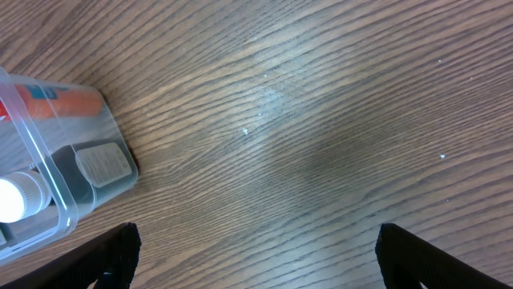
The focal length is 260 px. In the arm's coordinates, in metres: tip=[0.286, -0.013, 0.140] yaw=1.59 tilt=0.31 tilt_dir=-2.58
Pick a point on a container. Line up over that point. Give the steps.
Container: at (62, 144)
Where the gripper would land: (281, 154)
Gap right in the picture ≈ -0.161 m
Gap up in the picture ≈ 0.015 m
Picture right, in the arm's axes = (cos(yaw), sin(yaw)) = (cos(1.59), sin(1.59)) = (-0.019, 1.000)
Picture up, in the arm's axes = (-sin(yaw), cos(yaw)) = (-1.000, -0.019)
Move = gap right × picture right + gap up × picture up = -0.161 × (-0.019, 1.000) + 0.015 × (-1.000, -0.019) = (-0.012, -0.161) m
Goal = tip + move = (0.286, -0.013) + (-0.012, -0.161) = (0.274, -0.174) m
Length of the move = √((-0.012)² + (-0.161)²) = 0.161 m
Already lined up (within 0.02 m)? 0.161 ≥ 0.02, so no
